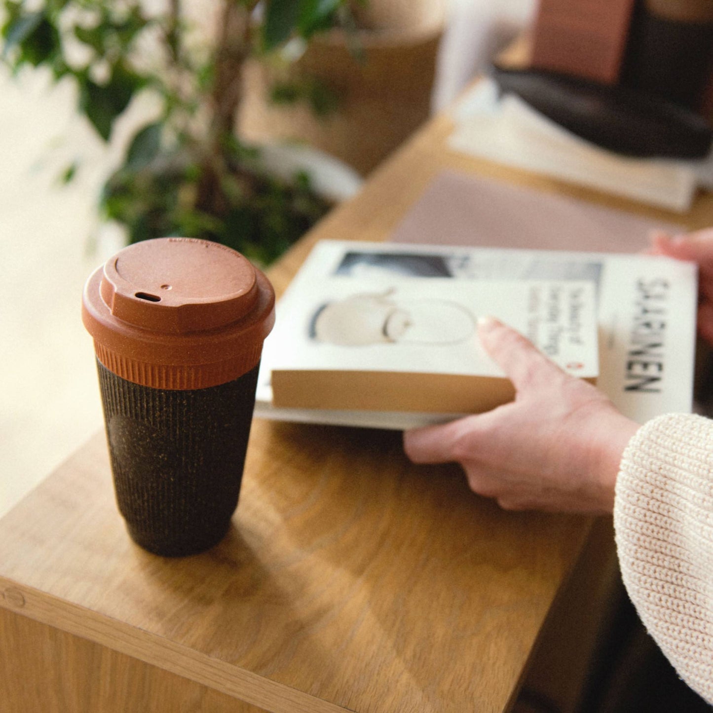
the ribbed cup body camera range (centimeters) = 60.3
the spot at 484,544 or the reusable coffee cup farther away = spot at 484,544
range to the terracotta cup lid (centimeters) = 55.2
depth of the spot at 222,298 (centimeters) = 56.1
more distant: the spot at 312,282 or the spot at 469,603 = spot at 312,282
3D distance between the reusable coffee cup at 178,383 and the spot at 222,298 (centimeters) = 4.6
